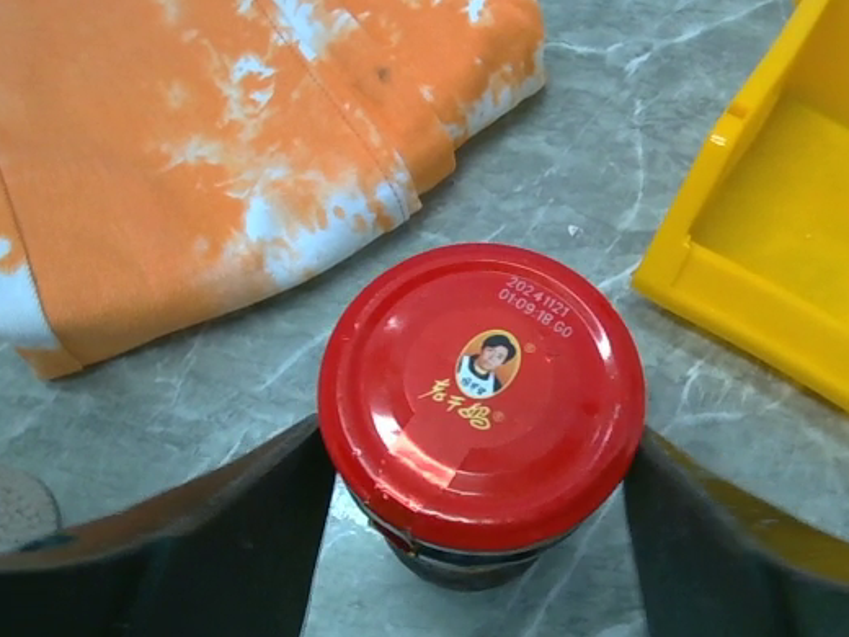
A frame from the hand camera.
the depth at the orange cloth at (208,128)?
The estimated depth of the orange cloth at (208,128) from the camera is 27.8 cm.
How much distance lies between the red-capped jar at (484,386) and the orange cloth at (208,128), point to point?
Going straight from the red-capped jar at (484,386) to the orange cloth at (208,128) covers 22.8 cm.
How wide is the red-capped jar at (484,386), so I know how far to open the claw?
The breadth of the red-capped jar at (484,386) is about 6.3 cm.
